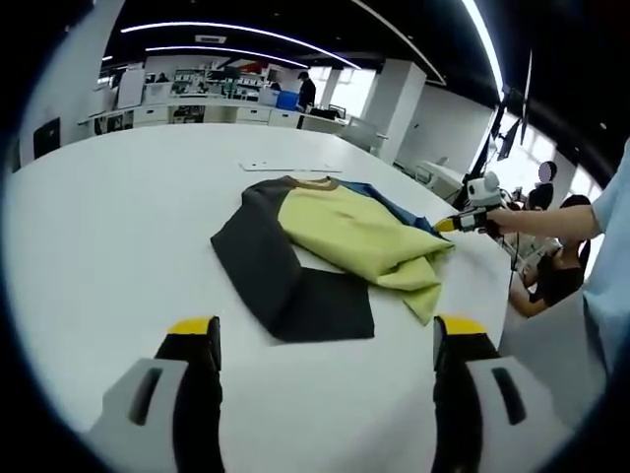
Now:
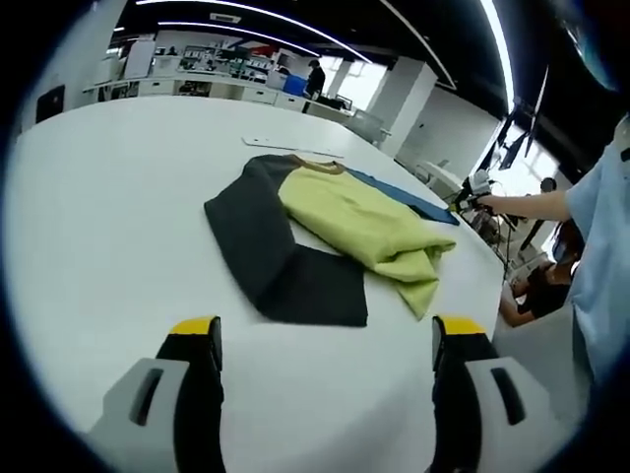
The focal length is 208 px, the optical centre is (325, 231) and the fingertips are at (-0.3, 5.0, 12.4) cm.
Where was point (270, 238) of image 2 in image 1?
[276, 265]
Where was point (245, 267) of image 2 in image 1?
[255, 295]
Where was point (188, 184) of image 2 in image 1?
[190, 218]
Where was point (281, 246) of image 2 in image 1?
[287, 271]
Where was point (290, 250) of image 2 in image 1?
[296, 274]
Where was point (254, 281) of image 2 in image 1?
[264, 306]
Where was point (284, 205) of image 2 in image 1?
[285, 230]
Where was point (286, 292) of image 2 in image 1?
[295, 314]
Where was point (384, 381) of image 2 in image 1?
[392, 387]
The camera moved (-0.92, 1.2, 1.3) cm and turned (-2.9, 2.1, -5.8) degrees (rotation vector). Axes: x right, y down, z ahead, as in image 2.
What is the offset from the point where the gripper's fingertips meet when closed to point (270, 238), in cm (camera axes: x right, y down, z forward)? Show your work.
Same point in image 1: (276, 265)
Lens distortion: small
With the camera's turn undone = (276, 265) rotated by (2.9, -2.1, 5.8) degrees = (266, 249)
Parallax in y = 249 - 238 = 11 px
Pixels from centre = 249 - 231 = 18 px
Depth = (focal length · move down - pixels from centre · move ahead) / parallax = (208 · 1.2 - 18 · 1.3) / 11 = (249.6 - 23.4) / 11 = 226.2 / 11 = 20.6 cm
Right of the camera ≈ -5.6 cm
Down from the camera ≈ 0.7 cm
From the fingertips = (right, down, depth) - fingertips = (-5.6, 0.7, 20.6) - (-0.3, 5.0, 12.4) = (-5.3, -4.3, 8.2) cm
If I closed now, would that point be between the fingertips? no
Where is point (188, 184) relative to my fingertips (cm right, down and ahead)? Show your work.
Same point in image 1: (190, 218)
Lens distortion: too large to triangulate
Depth ≈ 22.5 cm
Right of the camera ≈ -17.9 cm
Down from the camera ≈ -6.1 cm
From the fingertips = (right, down, depth) - fingertips = (-17.9, -6.1, 22.5) - (-0.3, 5.0, 12.4) = (-17.6, -11.1, 10.1) cm
If I closed now, would that point be between the fingertips? no
